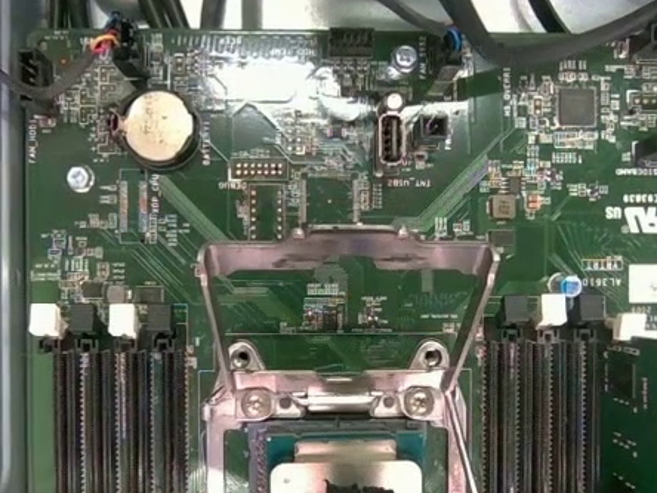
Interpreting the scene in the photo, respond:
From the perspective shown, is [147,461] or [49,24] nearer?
[147,461]

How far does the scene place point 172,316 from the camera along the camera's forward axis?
6.28 inches

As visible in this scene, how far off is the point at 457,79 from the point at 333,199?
0.05 metres

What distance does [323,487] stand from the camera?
15.6 centimetres

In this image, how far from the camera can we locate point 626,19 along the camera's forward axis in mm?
174

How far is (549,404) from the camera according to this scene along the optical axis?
6.75 inches

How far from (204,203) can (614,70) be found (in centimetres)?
13.1

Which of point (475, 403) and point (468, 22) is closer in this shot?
point (468, 22)

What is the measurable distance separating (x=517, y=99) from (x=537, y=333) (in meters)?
0.07

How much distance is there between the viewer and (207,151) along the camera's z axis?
17.6cm

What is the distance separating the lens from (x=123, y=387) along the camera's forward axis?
0.17 m

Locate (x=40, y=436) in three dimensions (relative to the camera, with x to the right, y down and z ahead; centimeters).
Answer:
(-8.4, 5.5, 16.6)

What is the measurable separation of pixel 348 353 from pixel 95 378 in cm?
7.4

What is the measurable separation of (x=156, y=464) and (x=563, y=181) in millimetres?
148

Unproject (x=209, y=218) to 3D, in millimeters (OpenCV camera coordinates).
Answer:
(-35, -8, 174)

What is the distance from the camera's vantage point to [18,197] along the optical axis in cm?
17.1

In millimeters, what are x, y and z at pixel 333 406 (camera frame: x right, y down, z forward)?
(2, 46, 167)

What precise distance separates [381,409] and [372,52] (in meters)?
0.10

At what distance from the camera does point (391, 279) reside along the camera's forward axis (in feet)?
0.57

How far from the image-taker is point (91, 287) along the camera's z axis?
0.563ft

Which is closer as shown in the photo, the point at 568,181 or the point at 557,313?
the point at 557,313
